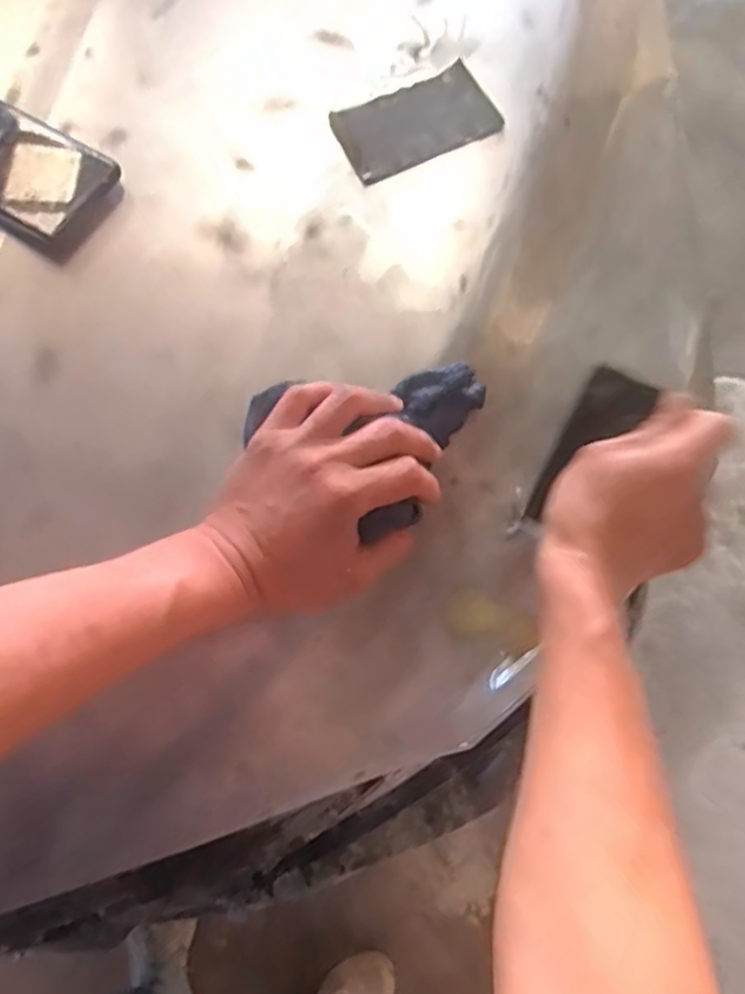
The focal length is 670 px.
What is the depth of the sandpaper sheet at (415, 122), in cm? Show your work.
Edges: (344, 153), (485, 94)
Physical span ≈ 11.5 cm
Span in the image = √((485 − 344)² + (153 − 94)²) = 153 px
Distance = focal length × physical span ÷ span in the image = 670 × 11.5 ÷ 153 = 50.4 cm
